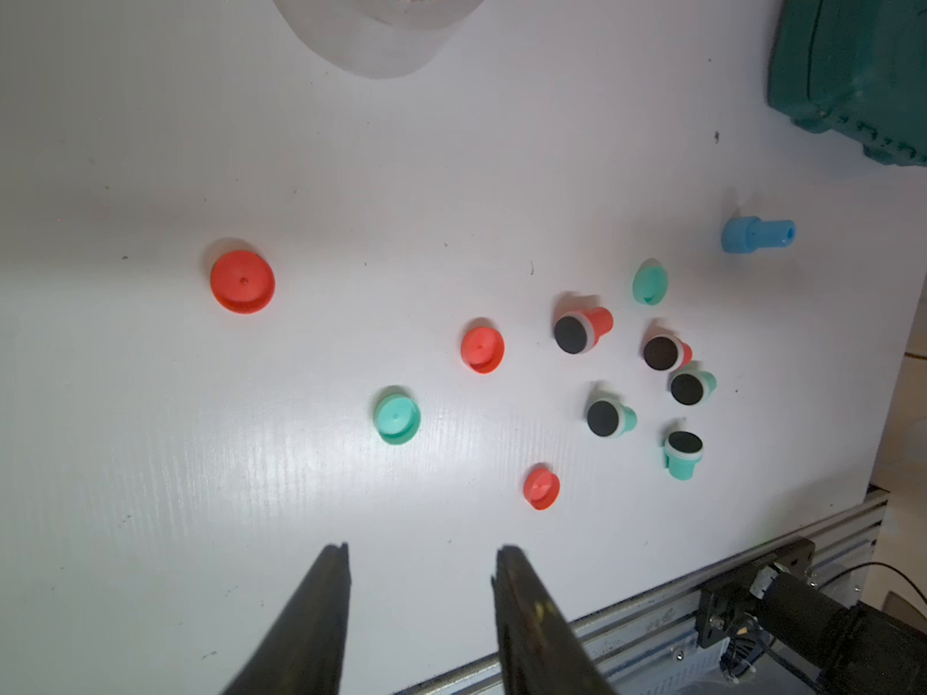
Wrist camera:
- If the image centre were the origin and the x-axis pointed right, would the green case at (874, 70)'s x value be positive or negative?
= positive
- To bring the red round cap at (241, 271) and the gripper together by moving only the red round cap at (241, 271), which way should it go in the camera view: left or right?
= right
